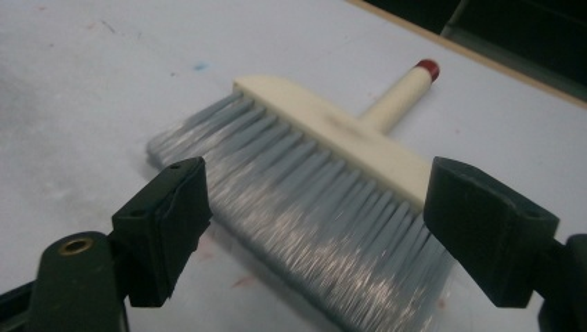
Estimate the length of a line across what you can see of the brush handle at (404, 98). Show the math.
Physical size ≈ 2.2 cm
Endpoints: (391, 85), (412, 106)
Apparent size = √((412 - 391)² + (106 - 85)²) = 30 px
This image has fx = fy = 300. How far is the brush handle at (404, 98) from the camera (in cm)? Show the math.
Distance = focal length × physical size / apparent size = 300 × 2.2 / 30 = 22.0 cm
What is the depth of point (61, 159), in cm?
14.9
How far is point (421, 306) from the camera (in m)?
0.123
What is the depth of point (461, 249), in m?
0.083
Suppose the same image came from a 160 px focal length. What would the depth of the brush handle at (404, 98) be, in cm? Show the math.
Distance = focal length × physical size / apparent size = 160 × 2.2 / 30 = 11.7 cm
